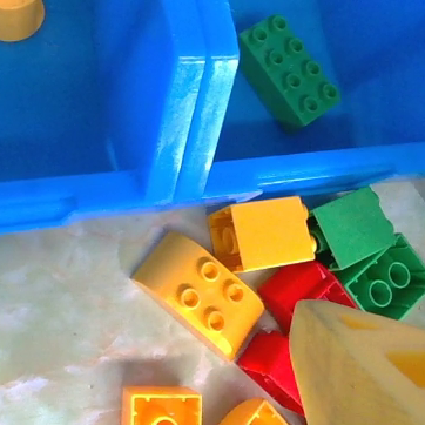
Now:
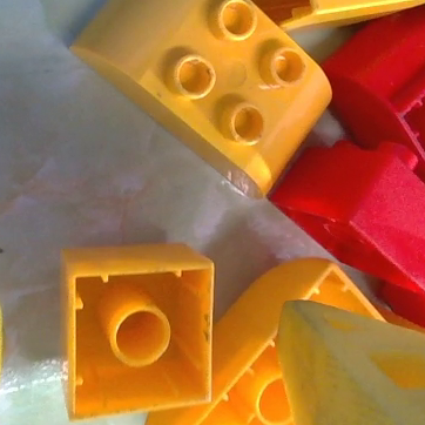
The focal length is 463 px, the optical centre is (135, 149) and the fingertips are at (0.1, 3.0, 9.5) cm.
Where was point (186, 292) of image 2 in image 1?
[187, 411]
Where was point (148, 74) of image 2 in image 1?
[169, 296]
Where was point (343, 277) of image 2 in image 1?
[271, 408]
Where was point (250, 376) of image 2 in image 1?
out of view
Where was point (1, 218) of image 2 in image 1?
[93, 368]
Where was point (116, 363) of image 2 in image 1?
out of view
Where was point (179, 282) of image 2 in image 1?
[184, 405]
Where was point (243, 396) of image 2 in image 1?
out of view
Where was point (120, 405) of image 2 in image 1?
out of view
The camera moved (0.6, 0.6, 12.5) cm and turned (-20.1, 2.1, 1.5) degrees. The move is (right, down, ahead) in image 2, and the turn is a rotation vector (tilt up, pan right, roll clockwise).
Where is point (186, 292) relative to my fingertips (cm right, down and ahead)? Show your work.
Match in image 1: (187, 411)
Lens distortion: small
Corrected for the turn = (187, 411) rotated by (20.1, -2.1, -1.5) degrees = (169, 224)
Shift in y = 224 - 292 = -68 px
Pixels from centre = 224 - 149 = 75 px
Depth = (focal length × move down - pixels from centre × move ahead) / shift = (463 × 0.6 - 75 × 12.5) / (-68) = (277.8 - 937.5) / (-68) = -659.7 / (-68) = 9.7 cm
Right of the camera = (x - centre x) × depth / focal length = (186 - 135) × 9.7 / 463 = 1.1 cm
Down from the camera = (y - centre y) × depth / focal length = (292 - 149) × 9.7 / 463 = 3.0 cm
From the fingertips = (right, down, depth) - fingertips = (1.1, 3.0, 9.7) - (0.1, 3.0, 9.5) = (1.0, 0.0, 0.2) cm
Between the fingers? yes
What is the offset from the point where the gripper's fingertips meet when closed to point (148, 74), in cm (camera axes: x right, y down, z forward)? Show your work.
Match in image 1: (169, 296)
Lens distortion: small
Corrected for the turn = (169, 296) rotated by (20.1, -2.1, -1.5) degrees = (152, 128)
Shift in y = 128 - 74 = 54 px
Pixels from centre = 128 - 149 = -21 px
Depth = (focal length × move down - pixels from centre × move ahead) / shift = (463 × 0.6 - (-21) × 12.5) / 54 = (277.8 - (-262.5)) / 54 = 540.3 / 54 = 10.0 cm
Right of the camera = (x - centre x) × depth / focal length = (148 - 135) × 10.0 / 463 = 0.3 cm
Down from the camera = (y - centre y) × depth / focal length = (74 - 149) × 10.0 / 463 = -1.6 cm
From the fingertips = (right, down, depth) - fingertips = (0.3, -1.6, 10.0) - (0.1, 3.0, 9.5) = (0.2, -4.6, 0.5) cm
Between the fingers? no
